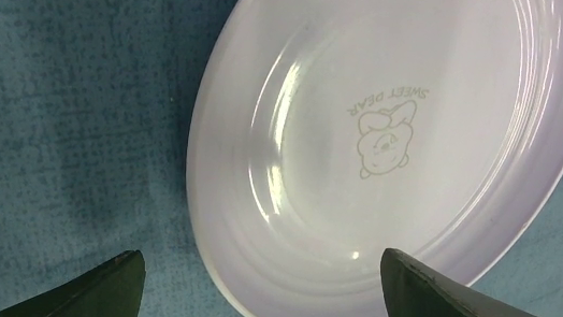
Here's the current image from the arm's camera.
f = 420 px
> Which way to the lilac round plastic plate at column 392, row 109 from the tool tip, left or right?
right
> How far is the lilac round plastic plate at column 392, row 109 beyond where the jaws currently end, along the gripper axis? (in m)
0.070 m
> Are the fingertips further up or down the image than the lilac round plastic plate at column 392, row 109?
down
